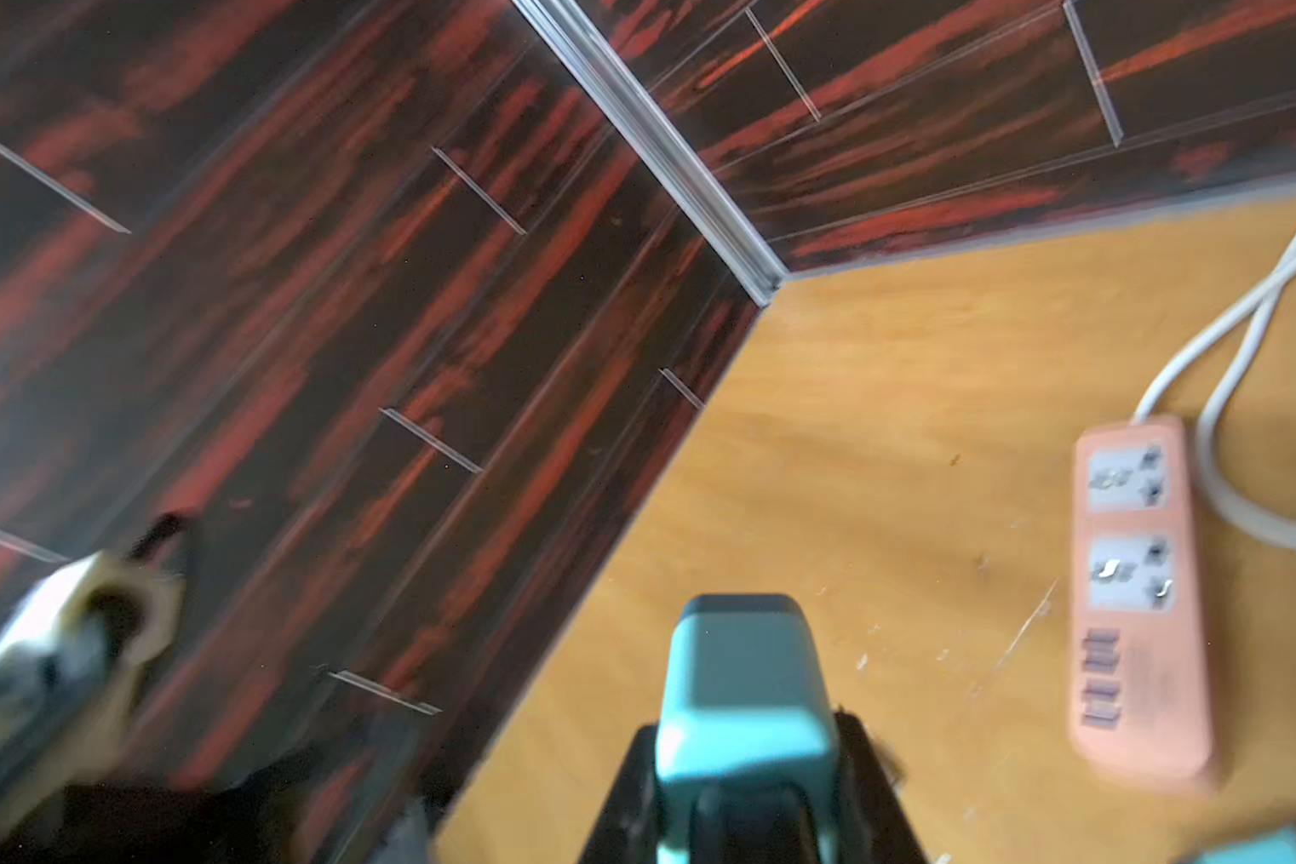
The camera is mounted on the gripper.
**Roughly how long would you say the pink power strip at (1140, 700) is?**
16.1 centimeters.

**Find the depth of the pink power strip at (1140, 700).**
23.7 centimeters.

